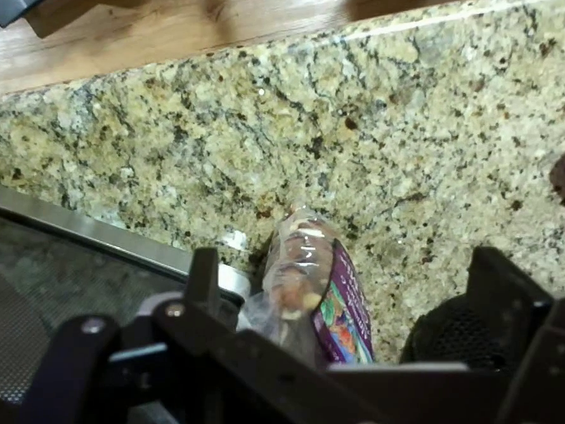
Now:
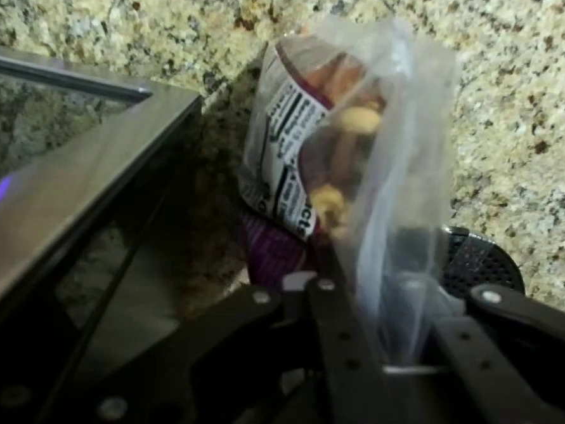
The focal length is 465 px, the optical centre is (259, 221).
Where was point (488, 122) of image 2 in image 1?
[467, 205]
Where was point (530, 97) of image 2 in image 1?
[489, 176]
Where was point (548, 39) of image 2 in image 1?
[480, 134]
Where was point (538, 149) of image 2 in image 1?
[514, 207]
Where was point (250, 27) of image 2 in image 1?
[268, 215]
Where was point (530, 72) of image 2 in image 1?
[479, 160]
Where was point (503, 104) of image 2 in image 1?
[471, 188]
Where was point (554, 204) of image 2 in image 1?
[550, 239]
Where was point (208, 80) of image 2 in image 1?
[253, 259]
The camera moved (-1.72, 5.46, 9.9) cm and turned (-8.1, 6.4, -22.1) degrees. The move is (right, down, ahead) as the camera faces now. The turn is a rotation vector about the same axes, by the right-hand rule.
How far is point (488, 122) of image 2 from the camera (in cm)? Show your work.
Match in image 1: (467, 205)
Lens distortion: small
Corrected for the turn = (467, 205) rotated by (8.1, -6.4, 22.1) degrees = (412, 209)
Shift in y = 209 - 122 = 87 px
Pixels from centre = 209 - 221 = -12 px
Depth = (focal length * move down - pixels from centre * move ahead) / shift = (465 * 5.46 - (-12) * 9.9) / 87 = (2538.9 - (-118.8)) / 87 = 2657.7 / 87 = 30.5 cm
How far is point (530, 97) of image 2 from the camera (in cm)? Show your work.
Match in image 1: (489, 176)
Lens distortion: small
Corrected for the turn = (489, 176) rotated by (8.1, -6.4, 22.1) degrees = (443, 192)
Shift in y = 192 - 97 = 95 px
Pixels from centre = 192 - 221 = -29 px
Depth = (focal length * move down - pixels from centre * move ahead) / shift = (465 * 5.46 - (-29) * 9.9) / 95 = (2538.9 - (-287.1)) / 95 = 2826 / 95 = 29.7 cm
